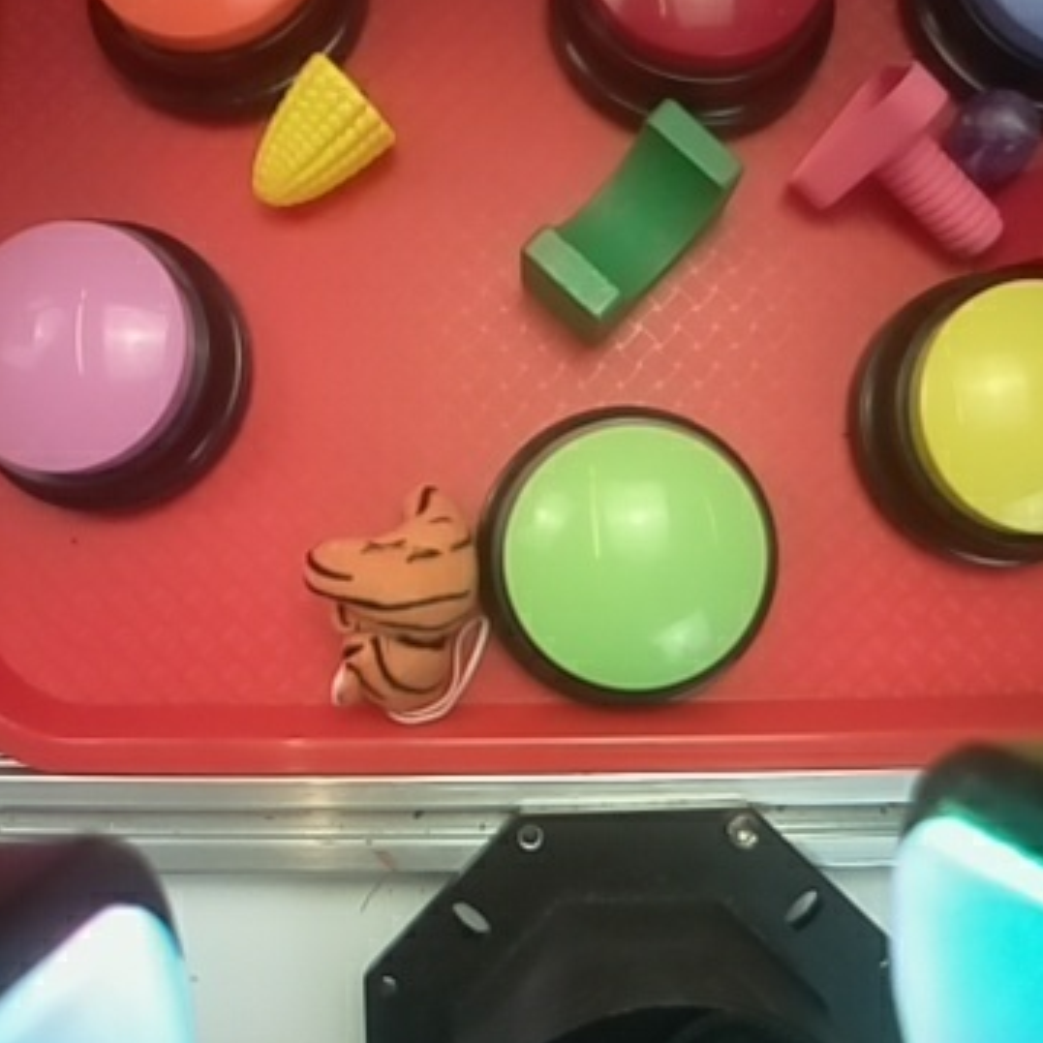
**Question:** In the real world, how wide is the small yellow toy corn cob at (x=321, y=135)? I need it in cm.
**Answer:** around 2.7 cm

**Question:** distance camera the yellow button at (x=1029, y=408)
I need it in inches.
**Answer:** around 10.1 in

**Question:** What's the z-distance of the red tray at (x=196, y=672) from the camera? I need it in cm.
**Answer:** around 27.8 cm

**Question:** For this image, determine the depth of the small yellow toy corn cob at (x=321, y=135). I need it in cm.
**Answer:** around 26.3 cm

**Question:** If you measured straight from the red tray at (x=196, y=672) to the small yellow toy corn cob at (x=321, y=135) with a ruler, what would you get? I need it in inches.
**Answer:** around 6.2 in

